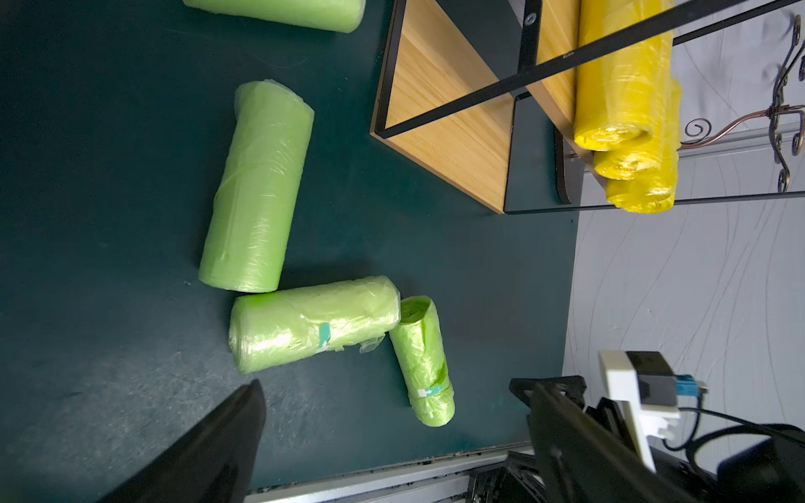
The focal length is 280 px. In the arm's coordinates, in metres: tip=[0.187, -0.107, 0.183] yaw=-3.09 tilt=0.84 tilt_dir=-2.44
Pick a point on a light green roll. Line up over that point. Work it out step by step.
Light green roll: pixel (286, 325)
Going straight down, the gripper lands at: (268, 321)
Offset right in the picture ≈ 0.012 m
Offset up in the picture ≈ -0.006 m
Picture right, in the arm's axes = (cos(yaw), sin(yaw)) = (cos(-3.09), sin(-3.09)) = (-0.999, -0.052)
Picture up, in the arm's axes = (-sin(yaw), cos(yaw)) = (0.052, -0.999)
Move = offset right × picture right + offset up × picture up = 0.012 × (-0.999, -0.052) + (-0.006) × (0.052, -0.999) = (-0.012, 0.005) m
Goal = tip + move = (0.187, -0.107) + (-0.012, 0.005) = (0.175, -0.102) m
Length of the move = √((-0.012)² + 0.005²) = 0.013 m
Already lined up (within 0.02 m)? 0.013 < 0.02, so yes
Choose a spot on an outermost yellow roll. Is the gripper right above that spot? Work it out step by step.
Outermost yellow roll: pixel (616, 81)
Going straight down, the gripper lands at: (268, 321)
Offset right in the picture ≈ 0.177 m
Offset up in the picture ≈ 0.153 m
Picture right, in the arm's axes = (cos(yaw), sin(yaw)) = (cos(-3.09), sin(-3.09)) = (-0.999, -0.052)
Picture up, in the arm's axes = (-sin(yaw), cos(yaw)) = (0.052, -0.999)
Move = offset right × picture right + offset up × picture up = 0.177 × (-0.999, -0.052) + 0.153 × (0.052, -0.999) = (-0.169, -0.162) m
Goal = tip + move = (0.187, -0.107) + (-0.169, -0.162) = (0.018, -0.269) m
Length of the move = √((-0.169)² + (-0.162)²) = 0.234 m
Lined up (within 0.02 m)? 0.234 ≥ 0.02, so no
